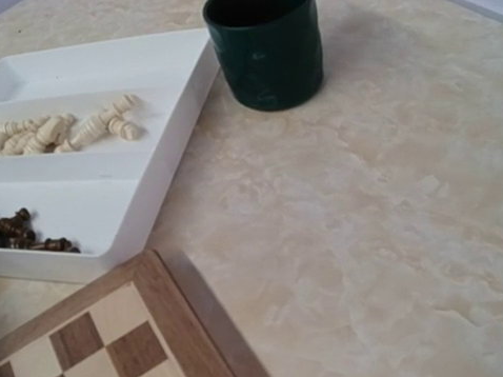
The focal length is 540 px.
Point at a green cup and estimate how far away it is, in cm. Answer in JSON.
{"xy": [265, 40], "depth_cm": 37.9}
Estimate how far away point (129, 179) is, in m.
0.427
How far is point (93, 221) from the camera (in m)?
0.408
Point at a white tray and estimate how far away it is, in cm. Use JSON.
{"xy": [97, 196], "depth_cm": 42.4}
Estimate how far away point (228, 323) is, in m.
0.329
